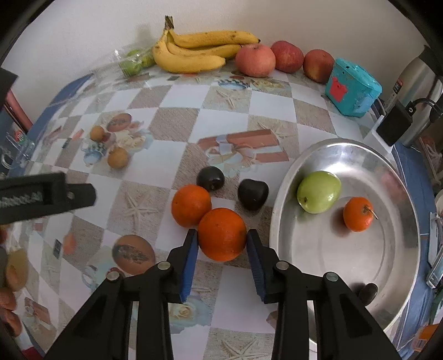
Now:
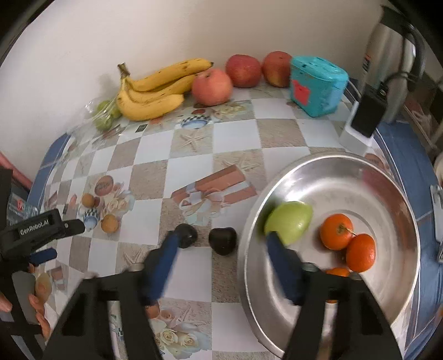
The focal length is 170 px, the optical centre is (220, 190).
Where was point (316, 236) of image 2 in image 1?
[338, 215]
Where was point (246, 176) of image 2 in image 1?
[279, 141]
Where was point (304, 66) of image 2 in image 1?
[347, 67]
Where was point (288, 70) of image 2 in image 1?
[329, 68]
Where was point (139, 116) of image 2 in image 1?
[174, 66]
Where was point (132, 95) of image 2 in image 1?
[171, 48]
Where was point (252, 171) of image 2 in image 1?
[286, 139]
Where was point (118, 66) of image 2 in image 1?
[166, 17]
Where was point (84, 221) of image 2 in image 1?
[85, 156]
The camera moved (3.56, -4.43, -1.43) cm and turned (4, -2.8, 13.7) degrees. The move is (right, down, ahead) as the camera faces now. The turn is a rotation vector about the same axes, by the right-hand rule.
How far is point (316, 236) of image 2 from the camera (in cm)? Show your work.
In image 1: (338, 215)
Lens distortion: too large to triangulate
Depth ~ 15.9 cm
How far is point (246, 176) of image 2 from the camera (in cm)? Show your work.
In image 1: (279, 141)
Lens distortion: too large to triangulate
Depth ~ 20.7 cm
